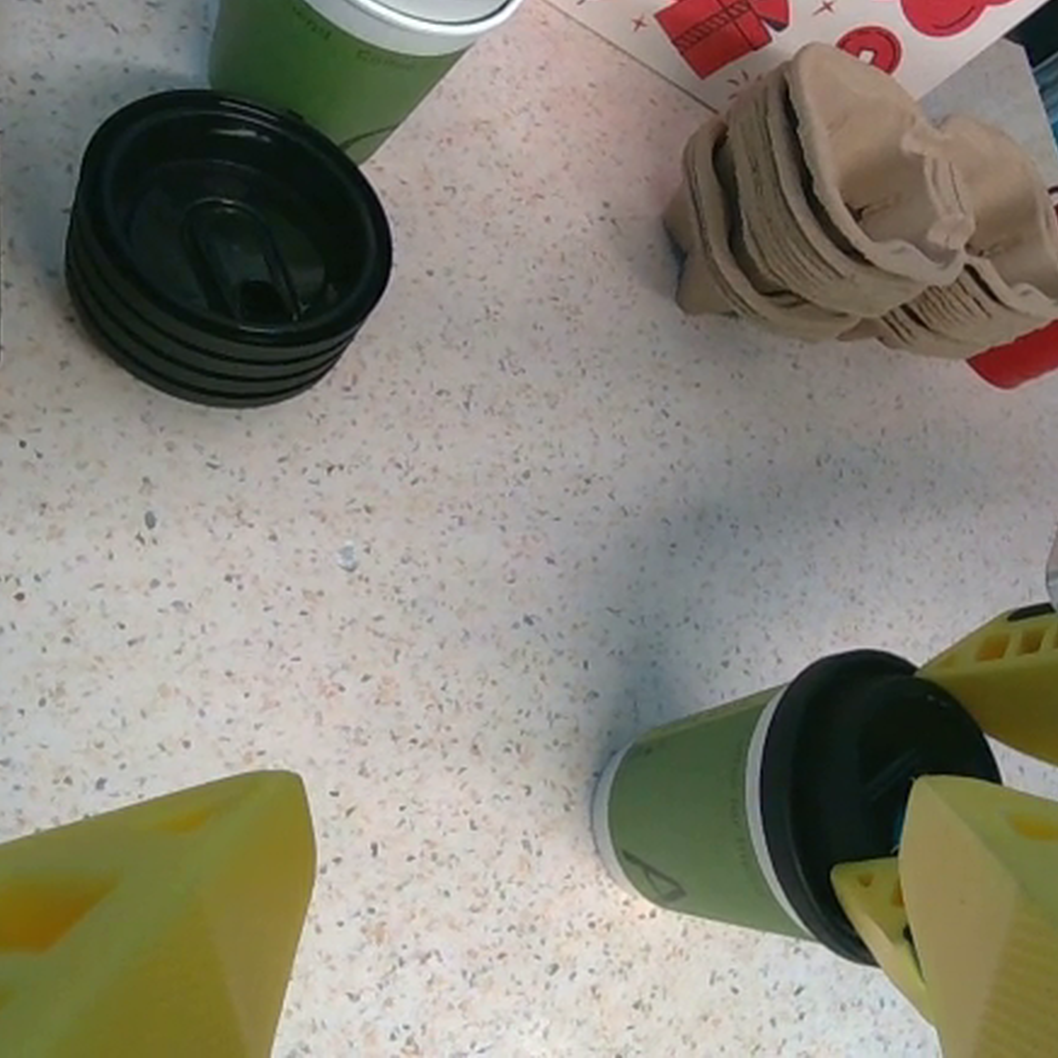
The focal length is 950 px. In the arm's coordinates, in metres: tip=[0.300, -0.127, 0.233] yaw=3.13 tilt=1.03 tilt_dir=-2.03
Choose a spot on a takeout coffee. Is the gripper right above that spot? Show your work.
Takeout coffee: pixel (703, 829)
Spot straight below the gripper: (149, 856)
Error right in the image ≈ 0.139 m
Error up in the image ≈ 0.010 m
Image right, in the arm's axes = (cos(yaw), sin(yaw)) = (cos(3.13), sin(3.13)) = (-1.000, 0.012)
Image up, in the arm's axes = (-sin(yaw), cos(yaw)) = (-0.012, -1.000)
Move = error right * image right + error up * image up = 0.139 * (-1.000, 0.012) + 0.010 * (-0.012, -1.000) = (-0.139, -0.008) m
Goal = tip + move = (0.300, -0.127) + (-0.139, -0.008) = (0.161, -0.135) m
Distance to move = sqrt((-0.139)^2 + (-0.008)^2) = 0.139 m
Lined up (within 0.02 m)? 0.139 >= 0.02, so no
